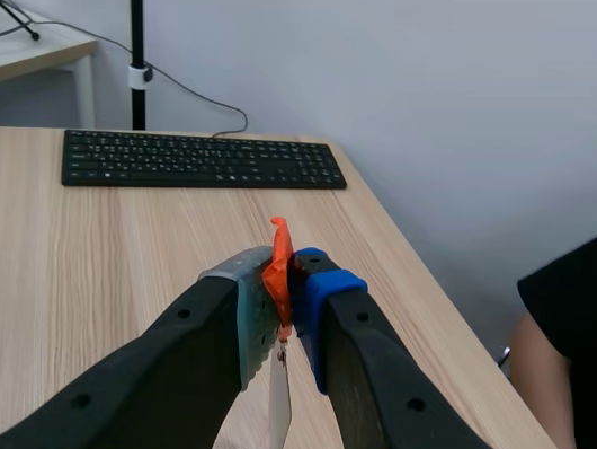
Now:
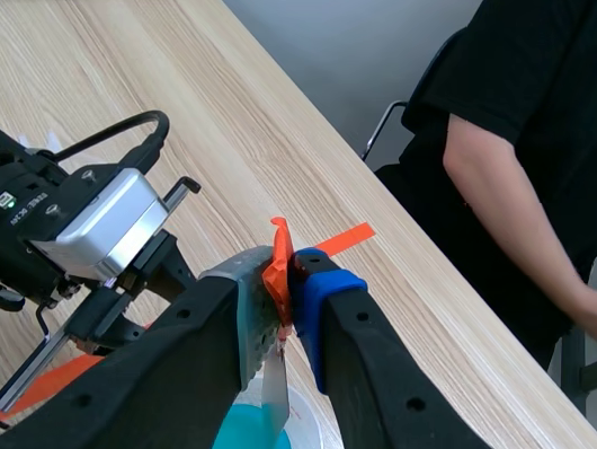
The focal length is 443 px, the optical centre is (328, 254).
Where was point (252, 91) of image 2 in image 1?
[403, 299]
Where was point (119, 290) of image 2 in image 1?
out of view
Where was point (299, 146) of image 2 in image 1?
[449, 368]
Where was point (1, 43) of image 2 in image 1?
[185, 230]
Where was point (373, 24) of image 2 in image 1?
[520, 231]
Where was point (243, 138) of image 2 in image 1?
hidden
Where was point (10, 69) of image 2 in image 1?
[187, 256]
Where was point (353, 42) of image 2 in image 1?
[495, 244]
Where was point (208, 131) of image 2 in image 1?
hidden
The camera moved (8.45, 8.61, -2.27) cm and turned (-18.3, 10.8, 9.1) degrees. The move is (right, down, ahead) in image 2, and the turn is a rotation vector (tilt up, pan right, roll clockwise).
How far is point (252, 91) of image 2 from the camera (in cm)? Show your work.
Same point in image 1: (403, 299)
Lens distortion: small
With the camera's turn undone = (403, 299) rotated by (18.3, -10.8, -9.1) degrees = (314, 150)
Shift in x = 314 − 252 = 62 px
Pixels from centre = 314 − 328 = -14 px
Depth = (focal length × move right − pixels from centre × move ahead) / shift = (443 × 8.45 − (-14) × (-2.27)) / 62 = (3743.35 − 31.78) / 62 = 3711.57 / 62 = 59.9 cm
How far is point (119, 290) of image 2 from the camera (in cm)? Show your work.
Same point in image 1: out of view, so can't triangulate
Depth ≈ 24.2 cm
